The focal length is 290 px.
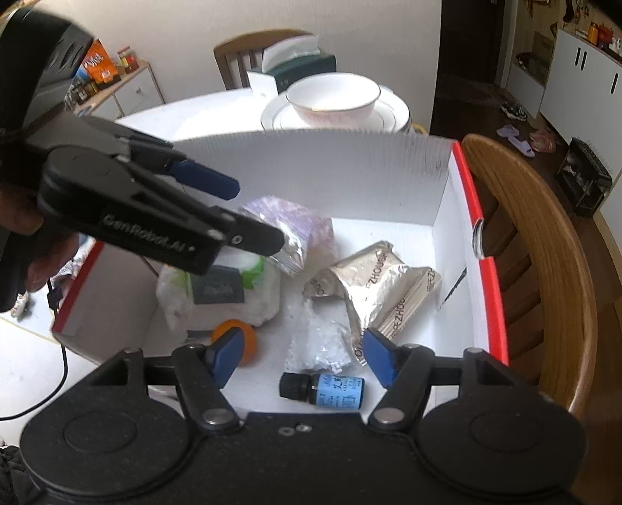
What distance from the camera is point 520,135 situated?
152.9 cm

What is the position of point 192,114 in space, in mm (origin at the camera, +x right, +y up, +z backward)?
(-232, 313, -511)

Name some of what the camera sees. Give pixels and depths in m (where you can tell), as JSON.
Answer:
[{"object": "bottle", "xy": [323, 390], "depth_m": 0.186}, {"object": "orange", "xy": [250, 343]}, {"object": "white bag", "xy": [222, 295], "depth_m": 0.216}]

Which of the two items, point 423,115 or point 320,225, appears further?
point 423,115

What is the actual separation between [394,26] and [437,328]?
1172mm

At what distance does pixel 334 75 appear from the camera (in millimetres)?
329

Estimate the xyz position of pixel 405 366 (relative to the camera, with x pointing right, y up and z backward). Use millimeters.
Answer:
(31, -31, -81)

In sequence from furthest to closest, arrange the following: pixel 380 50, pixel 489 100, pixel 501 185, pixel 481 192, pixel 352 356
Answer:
pixel 489 100
pixel 380 50
pixel 481 192
pixel 501 185
pixel 352 356

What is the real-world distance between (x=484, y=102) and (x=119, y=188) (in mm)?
2708

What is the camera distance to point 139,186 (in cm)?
10.3

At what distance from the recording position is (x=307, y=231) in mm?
214

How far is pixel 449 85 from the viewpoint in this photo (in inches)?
77.61

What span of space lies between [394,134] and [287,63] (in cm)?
33.3

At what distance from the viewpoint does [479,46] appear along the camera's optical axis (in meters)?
1.719

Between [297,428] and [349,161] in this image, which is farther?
[349,161]

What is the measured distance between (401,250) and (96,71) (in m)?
1.402

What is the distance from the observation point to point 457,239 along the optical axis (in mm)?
192

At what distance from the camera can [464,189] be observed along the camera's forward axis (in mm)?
174
